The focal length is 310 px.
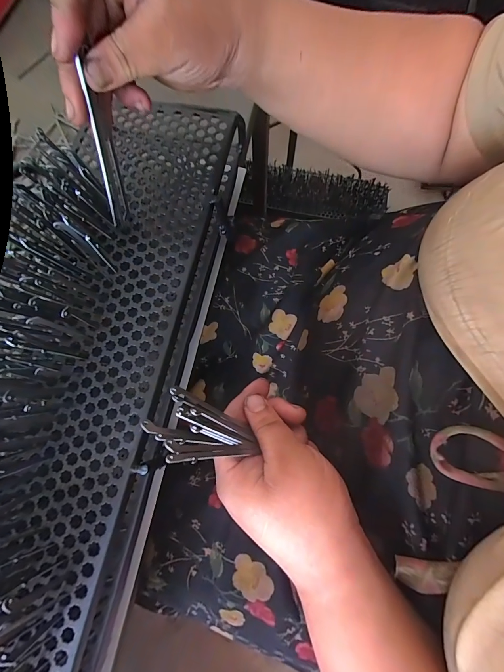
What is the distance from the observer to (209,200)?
0.260 meters

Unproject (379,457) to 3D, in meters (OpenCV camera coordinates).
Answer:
(0.086, 0.082, 0.207)

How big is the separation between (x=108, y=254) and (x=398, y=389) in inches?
9.57

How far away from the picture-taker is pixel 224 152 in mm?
271

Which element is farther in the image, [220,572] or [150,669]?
[150,669]

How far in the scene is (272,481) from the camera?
17.7 centimetres

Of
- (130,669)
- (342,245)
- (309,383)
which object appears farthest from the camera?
(130,669)

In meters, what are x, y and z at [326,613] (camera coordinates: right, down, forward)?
(0.039, 0.146, 0.162)

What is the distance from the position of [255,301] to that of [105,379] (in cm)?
19.5

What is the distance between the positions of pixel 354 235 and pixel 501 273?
0.198 metres

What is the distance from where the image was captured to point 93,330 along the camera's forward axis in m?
0.238

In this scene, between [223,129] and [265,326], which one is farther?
[265,326]

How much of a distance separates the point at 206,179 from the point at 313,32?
124 millimetres

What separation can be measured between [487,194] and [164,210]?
0.737 feet

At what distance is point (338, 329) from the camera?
263mm

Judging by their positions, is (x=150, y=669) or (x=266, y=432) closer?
(x=266, y=432)

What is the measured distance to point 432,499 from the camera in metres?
0.192

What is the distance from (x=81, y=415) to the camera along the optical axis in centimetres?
22.5

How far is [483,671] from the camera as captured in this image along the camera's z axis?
0.413 feet

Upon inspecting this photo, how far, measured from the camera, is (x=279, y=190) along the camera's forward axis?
32.14 inches

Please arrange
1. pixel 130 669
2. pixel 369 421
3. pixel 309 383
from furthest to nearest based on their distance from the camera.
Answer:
pixel 130 669 > pixel 309 383 > pixel 369 421

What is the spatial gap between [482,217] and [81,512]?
307mm

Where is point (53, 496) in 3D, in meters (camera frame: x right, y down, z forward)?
(-0.136, 0.111, 0.211)
